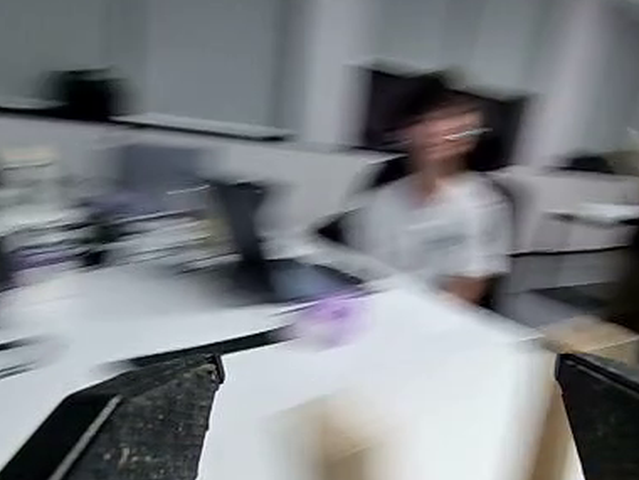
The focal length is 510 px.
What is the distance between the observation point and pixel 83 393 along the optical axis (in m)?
0.071

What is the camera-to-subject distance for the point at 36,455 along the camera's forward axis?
60 millimetres

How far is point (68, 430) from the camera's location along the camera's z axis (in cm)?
6.3

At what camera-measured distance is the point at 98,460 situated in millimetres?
61

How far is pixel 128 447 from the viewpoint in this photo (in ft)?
0.220
